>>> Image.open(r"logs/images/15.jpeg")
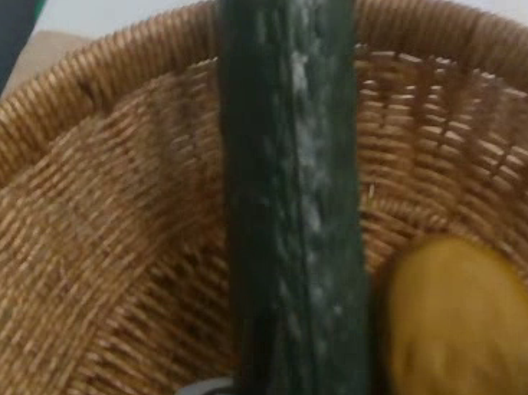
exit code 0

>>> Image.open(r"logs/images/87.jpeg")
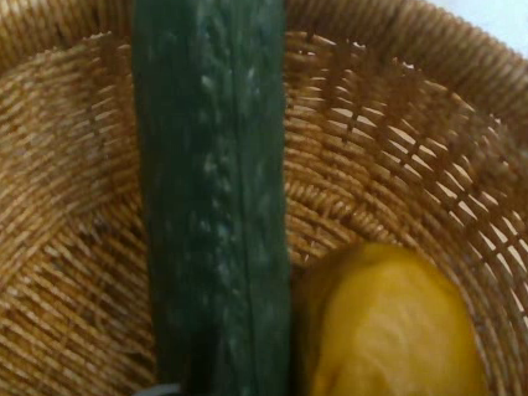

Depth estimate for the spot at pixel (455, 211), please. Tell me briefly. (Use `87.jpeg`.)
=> 25.1 cm.
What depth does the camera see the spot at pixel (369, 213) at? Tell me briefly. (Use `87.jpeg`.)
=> Roughly 26.3 cm from the viewpoint.
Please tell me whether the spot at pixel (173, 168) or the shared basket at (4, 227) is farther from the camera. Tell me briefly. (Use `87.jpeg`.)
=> The farther one is the shared basket at (4, 227).
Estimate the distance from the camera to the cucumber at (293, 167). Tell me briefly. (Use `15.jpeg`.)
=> Maybe 23.1 cm.
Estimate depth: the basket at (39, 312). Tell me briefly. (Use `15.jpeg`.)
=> Roughly 29.8 cm from the viewpoint.
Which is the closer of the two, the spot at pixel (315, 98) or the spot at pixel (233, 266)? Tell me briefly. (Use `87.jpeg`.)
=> the spot at pixel (233, 266)
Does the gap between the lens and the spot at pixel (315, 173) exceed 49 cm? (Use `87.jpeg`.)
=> no
